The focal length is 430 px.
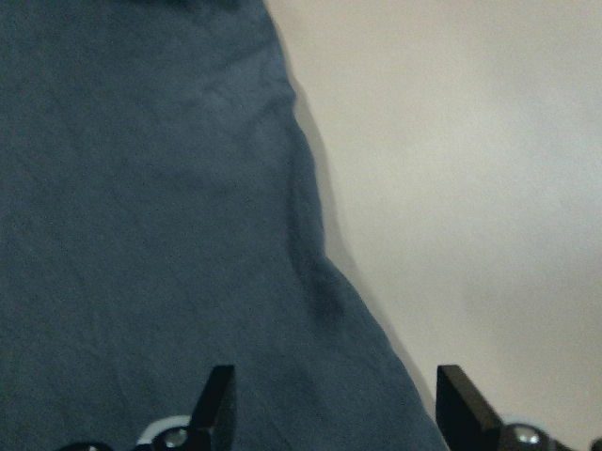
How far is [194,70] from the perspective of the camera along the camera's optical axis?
262mm

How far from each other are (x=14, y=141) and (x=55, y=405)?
0.151 metres

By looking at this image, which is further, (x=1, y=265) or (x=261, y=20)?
(x=261, y=20)

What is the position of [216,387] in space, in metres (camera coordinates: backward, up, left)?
(-0.123, -0.046, 0.024)

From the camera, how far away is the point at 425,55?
27.1 cm

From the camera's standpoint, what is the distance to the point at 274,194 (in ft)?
0.821

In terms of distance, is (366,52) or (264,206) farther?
(366,52)

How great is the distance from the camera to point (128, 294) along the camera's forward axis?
0.764 feet

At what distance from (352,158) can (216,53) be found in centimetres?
10.6

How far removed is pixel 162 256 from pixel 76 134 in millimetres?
91

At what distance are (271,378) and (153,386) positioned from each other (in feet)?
0.196

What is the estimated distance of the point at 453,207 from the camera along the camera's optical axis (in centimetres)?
24.4

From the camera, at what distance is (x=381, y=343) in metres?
0.224

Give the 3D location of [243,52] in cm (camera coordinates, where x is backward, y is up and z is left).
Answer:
(-26.9, 10.6, 3.7)

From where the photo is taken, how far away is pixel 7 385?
22.3 cm

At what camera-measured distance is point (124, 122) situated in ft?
0.837

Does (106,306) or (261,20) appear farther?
(261,20)

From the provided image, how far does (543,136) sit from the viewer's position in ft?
0.825

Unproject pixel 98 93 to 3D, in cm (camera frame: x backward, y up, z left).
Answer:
(-25.8, 7.8, 12.1)

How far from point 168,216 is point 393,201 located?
0.417 feet
